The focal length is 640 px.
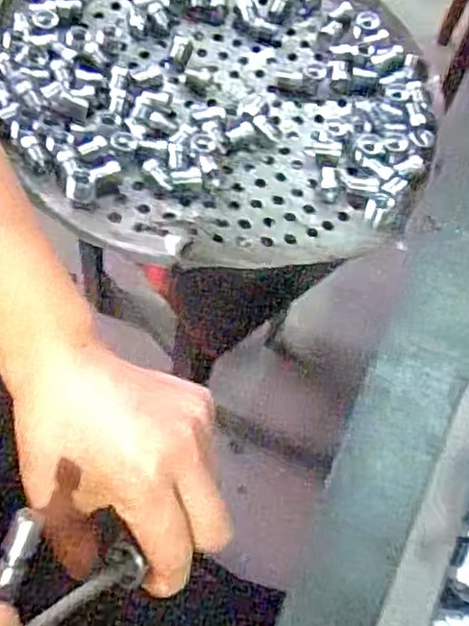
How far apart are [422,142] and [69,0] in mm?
336

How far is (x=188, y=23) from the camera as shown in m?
0.581

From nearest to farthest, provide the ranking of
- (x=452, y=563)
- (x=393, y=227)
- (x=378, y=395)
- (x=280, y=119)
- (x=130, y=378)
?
1. (x=130, y=378)
2. (x=452, y=563)
3. (x=378, y=395)
4. (x=393, y=227)
5. (x=280, y=119)

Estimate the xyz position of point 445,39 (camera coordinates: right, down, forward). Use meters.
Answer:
(0.194, -0.253, 0.563)

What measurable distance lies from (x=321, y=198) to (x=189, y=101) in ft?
0.474

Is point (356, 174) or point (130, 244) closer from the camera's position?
point (130, 244)

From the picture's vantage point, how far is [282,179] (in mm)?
530

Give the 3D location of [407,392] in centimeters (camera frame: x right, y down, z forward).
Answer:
(10.6, 4.6, 40.5)

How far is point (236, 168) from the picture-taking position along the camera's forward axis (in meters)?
0.525

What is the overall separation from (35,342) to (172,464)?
3.41 inches

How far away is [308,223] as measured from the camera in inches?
19.98

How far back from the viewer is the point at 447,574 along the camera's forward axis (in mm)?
351

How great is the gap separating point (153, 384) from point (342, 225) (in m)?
0.263

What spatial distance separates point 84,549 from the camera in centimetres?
29.0

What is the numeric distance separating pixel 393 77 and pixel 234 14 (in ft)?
0.535

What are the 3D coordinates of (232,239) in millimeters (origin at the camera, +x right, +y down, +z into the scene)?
(-2, -57, 477)

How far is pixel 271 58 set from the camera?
23.03 inches

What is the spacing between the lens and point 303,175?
0.531 meters

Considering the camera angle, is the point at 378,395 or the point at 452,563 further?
the point at 378,395

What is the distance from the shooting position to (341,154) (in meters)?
0.531

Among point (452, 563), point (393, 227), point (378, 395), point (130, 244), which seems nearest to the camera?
point (452, 563)

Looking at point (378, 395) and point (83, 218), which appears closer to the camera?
point (378, 395)

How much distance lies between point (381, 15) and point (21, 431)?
0.507 meters
